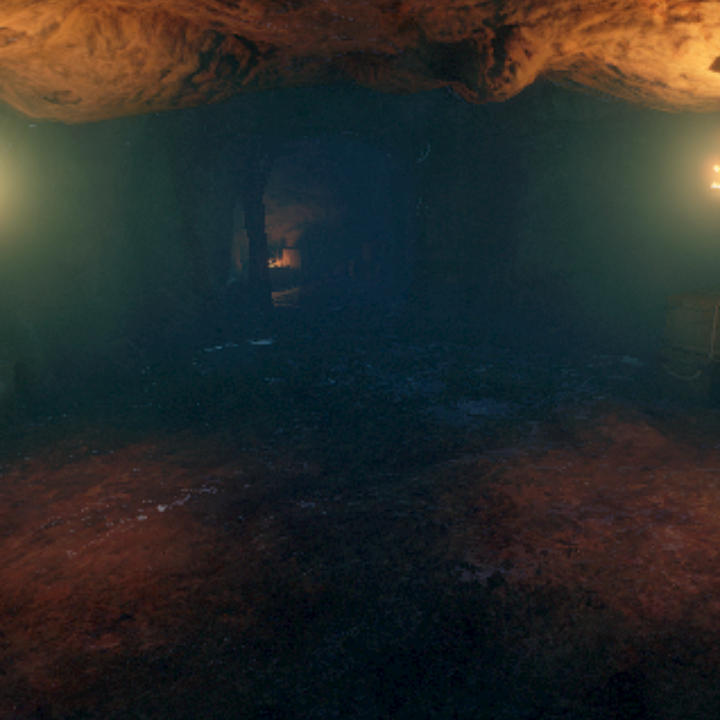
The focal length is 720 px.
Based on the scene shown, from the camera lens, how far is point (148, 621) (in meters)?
6.57

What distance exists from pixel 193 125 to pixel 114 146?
6.36ft

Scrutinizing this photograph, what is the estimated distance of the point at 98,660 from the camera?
607 centimetres

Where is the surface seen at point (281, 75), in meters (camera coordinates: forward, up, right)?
(9.48, 3.59, -0.96)

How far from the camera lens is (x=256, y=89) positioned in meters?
9.84

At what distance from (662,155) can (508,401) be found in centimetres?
653

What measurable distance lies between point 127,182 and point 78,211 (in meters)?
2.23

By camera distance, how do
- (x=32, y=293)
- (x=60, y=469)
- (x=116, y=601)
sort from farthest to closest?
(x=32, y=293) → (x=60, y=469) → (x=116, y=601)

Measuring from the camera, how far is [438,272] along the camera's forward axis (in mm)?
15826

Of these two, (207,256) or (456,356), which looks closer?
(456,356)

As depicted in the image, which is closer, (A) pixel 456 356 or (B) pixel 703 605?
(B) pixel 703 605

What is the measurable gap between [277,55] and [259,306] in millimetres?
12361

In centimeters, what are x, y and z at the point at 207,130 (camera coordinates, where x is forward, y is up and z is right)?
(1554, 473, -312)

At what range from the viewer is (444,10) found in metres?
6.81

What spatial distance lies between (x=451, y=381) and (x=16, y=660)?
8580mm

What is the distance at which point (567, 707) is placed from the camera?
16.9 feet

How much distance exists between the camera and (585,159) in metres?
14.8

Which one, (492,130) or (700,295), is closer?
(700,295)

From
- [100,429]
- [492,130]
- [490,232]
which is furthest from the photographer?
[490,232]

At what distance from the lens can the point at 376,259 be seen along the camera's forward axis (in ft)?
78.6

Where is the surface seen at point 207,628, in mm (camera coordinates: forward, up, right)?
(6400, -2371, -1330)

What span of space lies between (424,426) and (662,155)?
827cm

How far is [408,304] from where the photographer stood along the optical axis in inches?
660
